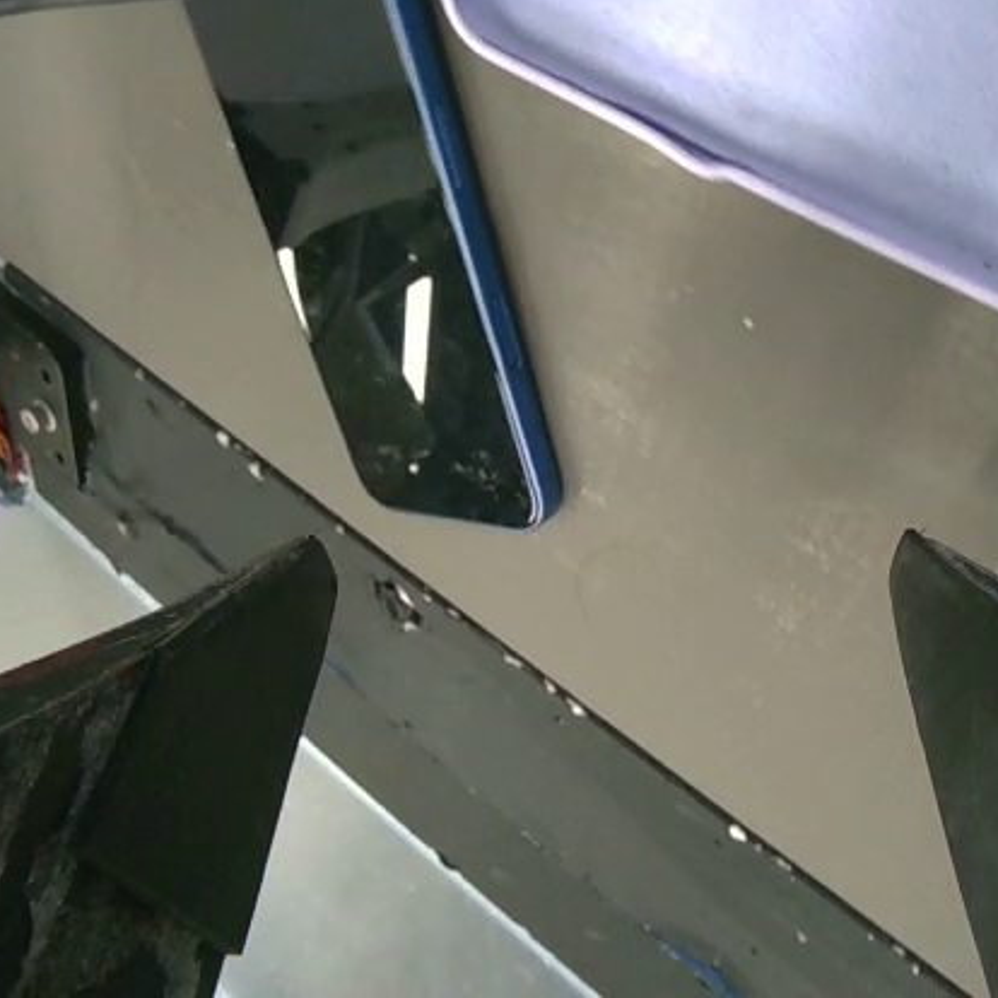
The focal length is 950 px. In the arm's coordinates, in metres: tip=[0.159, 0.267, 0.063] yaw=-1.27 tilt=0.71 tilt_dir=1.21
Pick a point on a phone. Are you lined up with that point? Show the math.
Phone: pixel (312, 20)
Spot straight below the gripper: (764, 433)
Gap right in the picture ≈ -0.107 m
Gap up in the picture ≈ 0.073 m
Picture right, in the arm's axes = (cos(yaw), sin(yaw)) = (cos(-1.27), sin(-1.27)) = (0.296, -0.955)
Picture up, in the arm's axes = (-sin(yaw), cos(yaw)) = (0.955, 0.296)
Move = gap right · picture right + gap up · picture up = -0.107 · (0.296, -0.955) + 0.073 · (0.955, 0.296) = (0.038, 0.124) m
New position = tip + move = (0.159, 0.267) + (0.038, 0.124) = (0.197, 0.391) m
Length of the move = √(0.038² + 0.124²) = 0.130 m
Lined up (within 0.02 m)? 0.130 ≥ 0.02, so no
